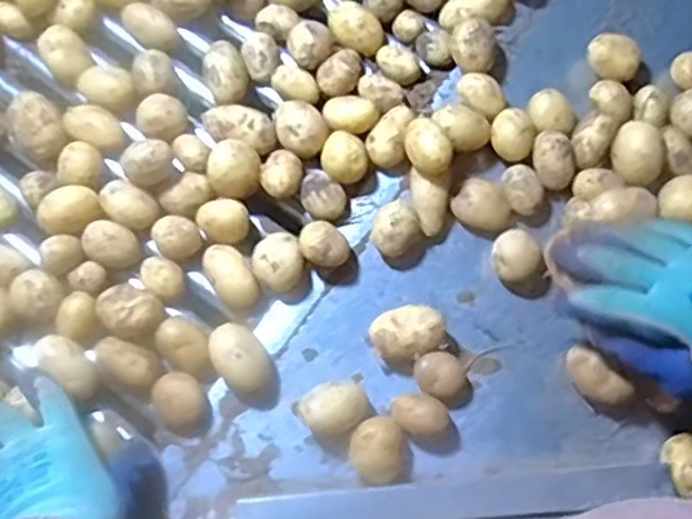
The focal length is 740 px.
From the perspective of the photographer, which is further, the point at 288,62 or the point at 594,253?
the point at 288,62

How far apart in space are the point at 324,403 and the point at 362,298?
9.0cm

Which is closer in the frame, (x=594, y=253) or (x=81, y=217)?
(x=594, y=253)

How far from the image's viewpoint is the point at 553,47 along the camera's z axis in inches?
24.41

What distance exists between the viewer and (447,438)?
53.0 cm

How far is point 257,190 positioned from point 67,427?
0.699 ft

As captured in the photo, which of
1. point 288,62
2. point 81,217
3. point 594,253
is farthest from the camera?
point 288,62

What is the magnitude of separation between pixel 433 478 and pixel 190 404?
180mm

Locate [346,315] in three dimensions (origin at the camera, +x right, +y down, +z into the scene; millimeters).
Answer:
(0, 42, 551)

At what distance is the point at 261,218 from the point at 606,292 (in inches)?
10.19

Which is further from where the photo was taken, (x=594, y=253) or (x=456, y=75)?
(x=456, y=75)

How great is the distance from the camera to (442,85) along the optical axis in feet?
1.939

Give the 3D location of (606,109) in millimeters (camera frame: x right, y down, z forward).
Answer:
(201, -116, 573)

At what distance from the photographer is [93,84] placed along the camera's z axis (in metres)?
0.568

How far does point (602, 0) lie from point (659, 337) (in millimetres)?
317

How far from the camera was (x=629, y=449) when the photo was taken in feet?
1.742

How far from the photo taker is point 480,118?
1.840ft

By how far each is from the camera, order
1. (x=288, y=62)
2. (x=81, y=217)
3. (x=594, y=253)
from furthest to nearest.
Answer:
(x=288, y=62) → (x=81, y=217) → (x=594, y=253)

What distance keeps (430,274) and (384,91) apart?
0.476 feet

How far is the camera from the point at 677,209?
0.550m

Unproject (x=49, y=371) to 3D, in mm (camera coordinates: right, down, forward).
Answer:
(-204, 77, 509)

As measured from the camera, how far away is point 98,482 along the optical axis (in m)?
0.433

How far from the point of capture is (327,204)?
552mm
